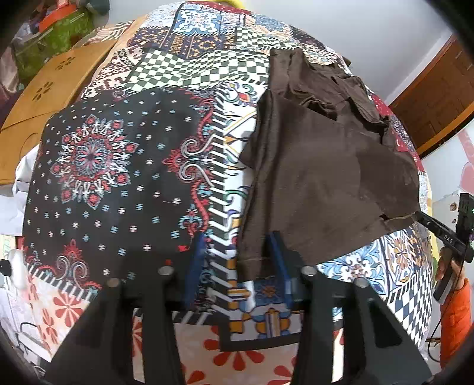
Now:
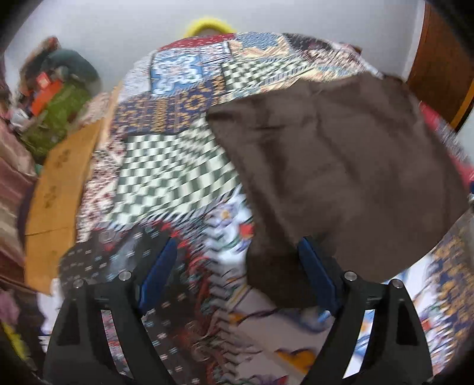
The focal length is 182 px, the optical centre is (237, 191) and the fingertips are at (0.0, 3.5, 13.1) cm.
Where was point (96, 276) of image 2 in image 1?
[99, 113]
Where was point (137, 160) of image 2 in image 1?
[151, 65]
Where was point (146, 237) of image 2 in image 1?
[161, 93]
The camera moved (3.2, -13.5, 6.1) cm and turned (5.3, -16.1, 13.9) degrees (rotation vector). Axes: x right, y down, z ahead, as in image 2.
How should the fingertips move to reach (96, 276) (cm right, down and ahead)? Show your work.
Same point in image 1: (99, 113)
Lens distortion: too large to triangulate
Estimated depth: about 14.2 cm
Right of the camera: about -15.9 cm
Down from the camera: about 9.6 cm
From the fingertips = (right, down, depth) - fingertips = (-15.9, 9.6, 14.2) - (0.0, 3.5, 13.1) = (-15.9, 6.1, 1.1) cm
Between the fingers? no
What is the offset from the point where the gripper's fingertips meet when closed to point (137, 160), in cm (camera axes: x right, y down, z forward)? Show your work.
Same point in image 1: (151, 65)
Lens distortion: too large to triangulate
Estimated depth: about 28.1 cm
Right of the camera: about -17.5 cm
Down from the camera: about -5.3 cm
From the fingertips = (right, down, depth) - fingertips = (-17.5, -5.3, 28.1) - (0.0, 3.5, 13.1) = (-17.5, -8.8, 15.0) cm
Between the fingers? no
